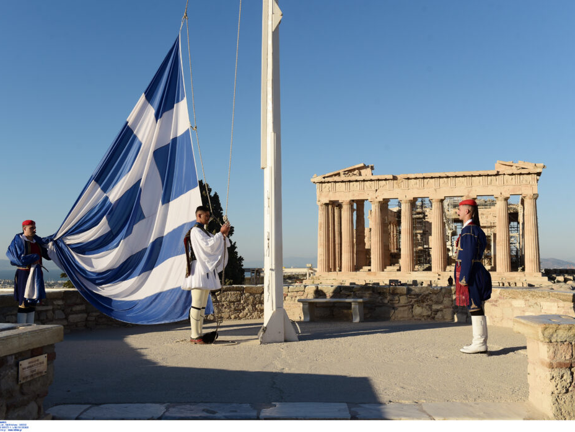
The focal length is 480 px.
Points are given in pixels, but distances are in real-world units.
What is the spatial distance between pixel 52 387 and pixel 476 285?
4922mm

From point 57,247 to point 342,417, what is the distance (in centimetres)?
590

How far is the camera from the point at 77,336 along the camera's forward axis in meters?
8.13

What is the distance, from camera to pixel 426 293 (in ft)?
33.6

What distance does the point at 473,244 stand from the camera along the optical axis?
6190 millimetres

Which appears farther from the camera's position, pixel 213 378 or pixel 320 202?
pixel 320 202

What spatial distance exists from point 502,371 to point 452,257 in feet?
130

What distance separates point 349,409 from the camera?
355 centimetres

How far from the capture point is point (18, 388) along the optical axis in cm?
312

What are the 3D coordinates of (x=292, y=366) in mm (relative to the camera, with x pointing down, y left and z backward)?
(1636, -51, -5281)

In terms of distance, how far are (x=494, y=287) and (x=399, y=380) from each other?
5.57m

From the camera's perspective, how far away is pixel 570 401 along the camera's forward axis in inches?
135

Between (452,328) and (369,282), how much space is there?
76.9 ft

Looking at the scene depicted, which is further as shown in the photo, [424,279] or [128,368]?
[424,279]

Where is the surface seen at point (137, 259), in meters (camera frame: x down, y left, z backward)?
(0.71, 2.47, -8.02)

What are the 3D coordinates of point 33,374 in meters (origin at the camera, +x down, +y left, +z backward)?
(1.05, 1.69, -3.23)

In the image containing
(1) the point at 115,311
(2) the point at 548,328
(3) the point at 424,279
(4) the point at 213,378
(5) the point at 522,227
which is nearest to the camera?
(2) the point at 548,328

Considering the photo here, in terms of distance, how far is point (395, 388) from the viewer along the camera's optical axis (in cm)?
428

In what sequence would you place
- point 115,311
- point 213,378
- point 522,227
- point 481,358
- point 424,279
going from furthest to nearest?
point 522,227
point 424,279
point 115,311
point 481,358
point 213,378

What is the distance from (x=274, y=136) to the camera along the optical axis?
23.9ft

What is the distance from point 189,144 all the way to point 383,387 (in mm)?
5607

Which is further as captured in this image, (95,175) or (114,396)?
(95,175)

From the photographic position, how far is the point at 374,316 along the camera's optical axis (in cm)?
1052
